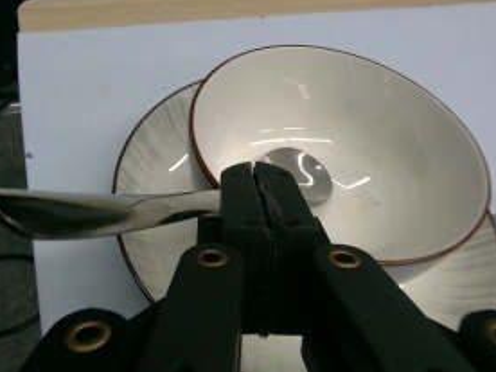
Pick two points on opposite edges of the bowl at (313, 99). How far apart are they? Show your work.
Physical span ≈ 11.3 cm
Edges: (205, 81), (485, 212)
Span in pixels = √((485 - 205)² + (212 - 81)²) = 309 px
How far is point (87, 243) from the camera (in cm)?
18.7
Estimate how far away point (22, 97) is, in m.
0.24
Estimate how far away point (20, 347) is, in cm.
74.5
